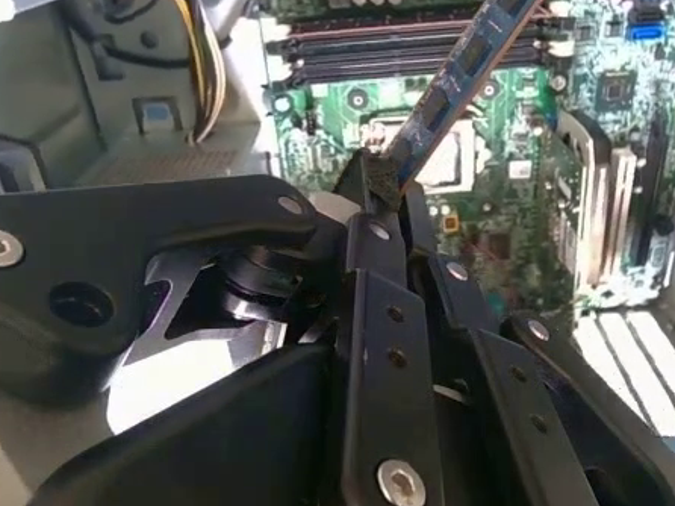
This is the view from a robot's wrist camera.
depth separation the point at (506, 499) to the point at (607, 91) (centimeters) ... 25.6
estimated depth of the point at (354, 387) (centimeters) ... 7.4
the point at (143, 205) observed depth (centimeters) ... 8.9
Euclidean distance the point at (83, 129) to the point at (354, 387) (centimeters) ... 32.5
distance between the point at (363, 288) and the point at (506, 499) (centimeters) ... 3.6
which nearer the point at (363, 288) or the point at (356, 202) ... point at (363, 288)
the point at (83, 129) depth estimate (centimeters) ... 34.9
